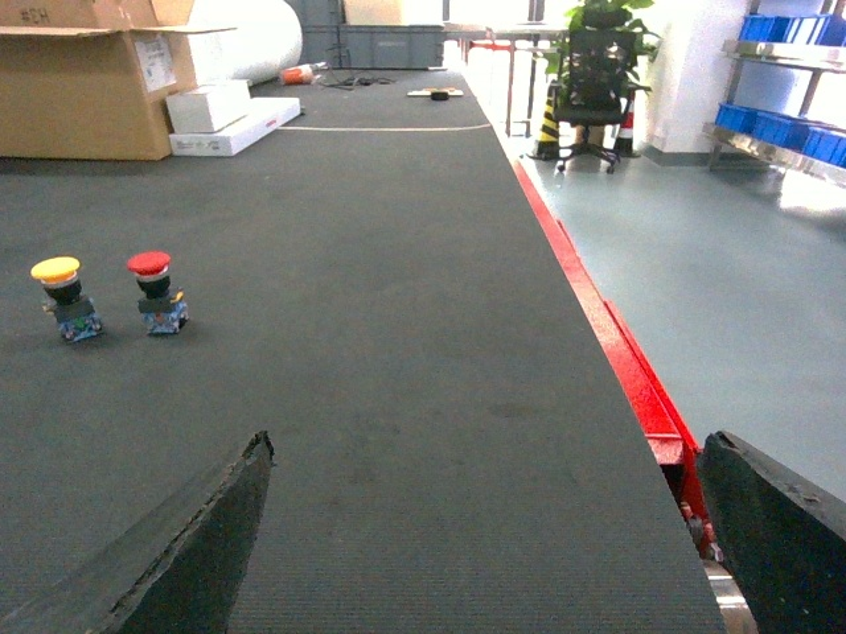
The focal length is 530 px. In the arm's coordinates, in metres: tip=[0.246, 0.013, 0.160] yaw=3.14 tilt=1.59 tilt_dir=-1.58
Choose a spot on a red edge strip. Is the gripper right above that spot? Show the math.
Red edge strip: pixel (621, 369)
Going straight down, the gripper lands: below the image
Gap right in the image: about 0.164 m
Gap up in the image: about 0.339 m
Image right, in the arm's axes = (cos(yaw), sin(yaw)) = (cos(3.14), sin(3.14)) = (-1.000, 0.002)
Image up, in the arm's axes = (-sin(yaw), cos(yaw)) = (-0.002, -1.000)
Move = gap right * image right + gap up * image up = 0.164 * (-1.000, 0.002) + 0.339 * (-0.002, -1.000) = (-0.165, -0.339) m
Goal = tip + move = (0.246, 0.013) + (-0.165, -0.339) = (0.081, -0.326) m
Distance to move = sqrt((-0.165)^2 + (-0.339)^2) = 0.377 m
Lined up (within 0.02 m)? 0.377 >= 0.02, so no
